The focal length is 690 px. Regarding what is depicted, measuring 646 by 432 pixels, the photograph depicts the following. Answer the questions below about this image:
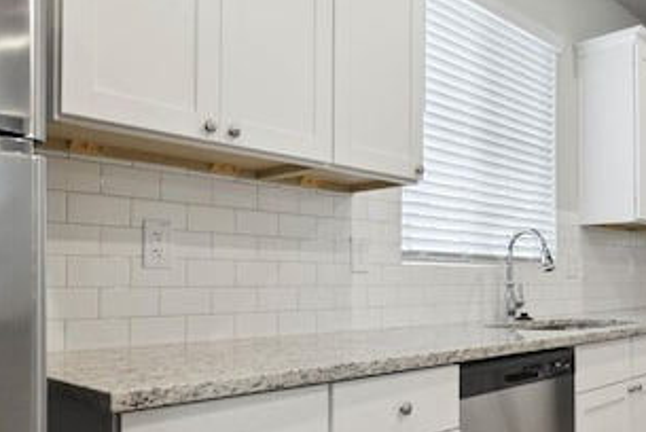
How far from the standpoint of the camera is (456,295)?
2770mm

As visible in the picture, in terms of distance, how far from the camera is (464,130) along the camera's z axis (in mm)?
2956

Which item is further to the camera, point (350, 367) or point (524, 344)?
point (524, 344)

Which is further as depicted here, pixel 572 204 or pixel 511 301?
pixel 572 204

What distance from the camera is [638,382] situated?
2.46 metres

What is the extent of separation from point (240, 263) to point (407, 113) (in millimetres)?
687

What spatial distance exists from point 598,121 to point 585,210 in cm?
46

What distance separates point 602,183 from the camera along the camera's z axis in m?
3.48

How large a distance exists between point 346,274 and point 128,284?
79cm

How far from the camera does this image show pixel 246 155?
72.4 inches

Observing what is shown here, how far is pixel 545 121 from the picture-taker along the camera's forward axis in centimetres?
343

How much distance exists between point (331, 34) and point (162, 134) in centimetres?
61

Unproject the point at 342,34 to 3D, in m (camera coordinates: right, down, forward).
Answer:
(0.06, -0.49, 2.01)

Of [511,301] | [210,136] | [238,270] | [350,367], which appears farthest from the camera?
[511,301]

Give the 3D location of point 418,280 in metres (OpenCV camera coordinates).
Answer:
(0.37, 0.25, 2.62)

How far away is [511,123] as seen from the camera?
3.23m

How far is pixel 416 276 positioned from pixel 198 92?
4.05 feet

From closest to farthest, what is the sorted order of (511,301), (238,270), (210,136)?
1. (210,136)
2. (238,270)
3. (511,301)

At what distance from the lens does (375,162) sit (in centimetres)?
207

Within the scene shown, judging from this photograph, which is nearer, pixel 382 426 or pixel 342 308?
pixel 382 426

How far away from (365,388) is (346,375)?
8 cm

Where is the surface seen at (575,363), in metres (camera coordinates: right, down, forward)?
(0.81, 0.47, 2.10)

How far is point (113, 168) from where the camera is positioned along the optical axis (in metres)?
1.87
